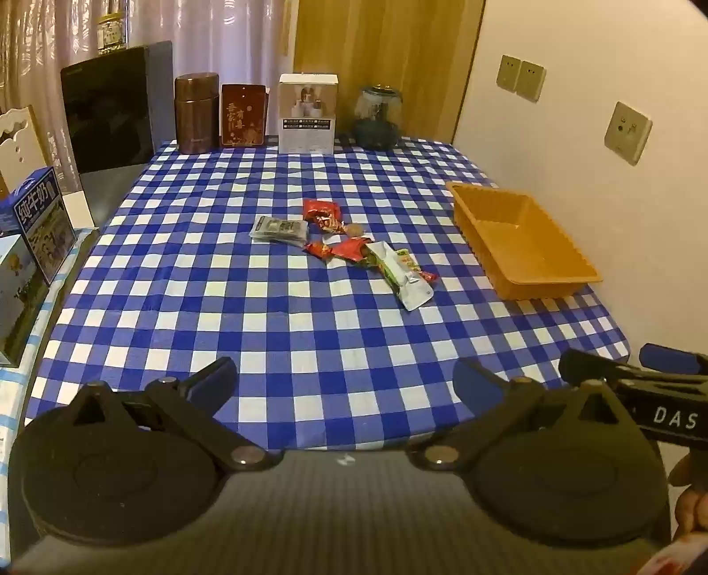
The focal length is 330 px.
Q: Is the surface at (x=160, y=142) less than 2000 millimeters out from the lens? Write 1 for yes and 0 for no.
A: 1
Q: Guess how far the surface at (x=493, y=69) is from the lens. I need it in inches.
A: Depth: 27.3 inches.
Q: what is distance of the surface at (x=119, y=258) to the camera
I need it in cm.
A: Its depth is about 42.2 centimeters.
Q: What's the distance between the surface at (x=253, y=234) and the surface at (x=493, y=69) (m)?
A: roughly 0.765 meters
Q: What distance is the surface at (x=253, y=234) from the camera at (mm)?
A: 487 millimeters or so.
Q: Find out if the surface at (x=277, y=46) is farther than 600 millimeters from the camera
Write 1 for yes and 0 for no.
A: 1
